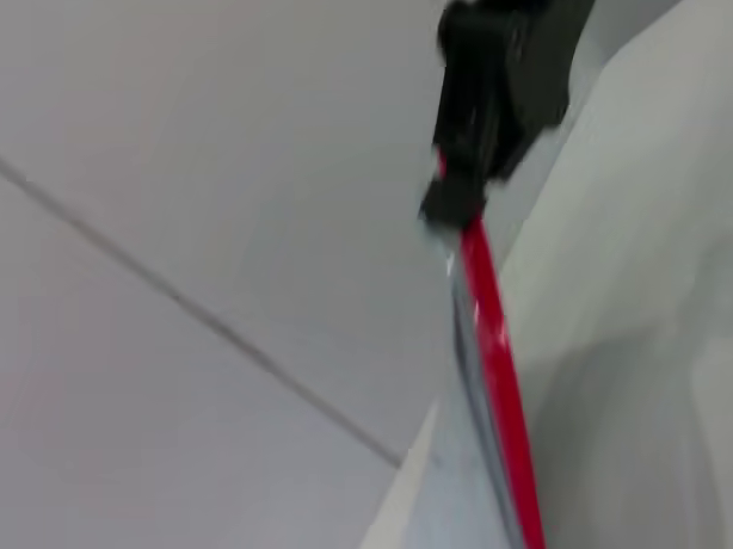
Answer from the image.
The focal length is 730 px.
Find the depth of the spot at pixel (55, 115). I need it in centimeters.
About 43.7 centimeters.
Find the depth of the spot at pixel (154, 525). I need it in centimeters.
About 40.8 centimeters.
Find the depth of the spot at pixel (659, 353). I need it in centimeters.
About 32.6 centimeters.
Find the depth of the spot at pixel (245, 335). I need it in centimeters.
About 46.3 centimeters.
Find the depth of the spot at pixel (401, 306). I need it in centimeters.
About 52.8 centimeters.
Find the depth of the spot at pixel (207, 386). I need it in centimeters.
About 44.3 centimeters.
